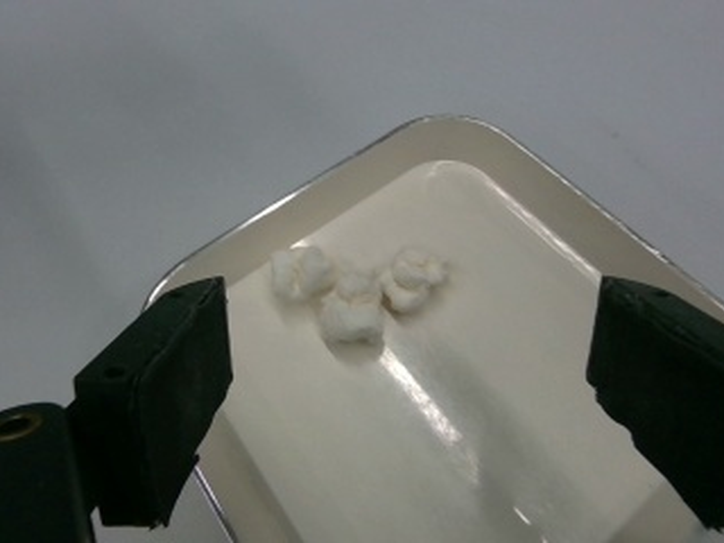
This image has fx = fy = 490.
From the lens, the tray seen at (587,213) is about 16.8 cm away.
The range from the camera to the surface at (605,489) is 13.8 cm.
For the surface at (351,234) versus the surface at (329,116), closer to the camera is the surface at (351,234).
In camera coordinates, the surface at (245,186) has a depth of 20.1 cm.
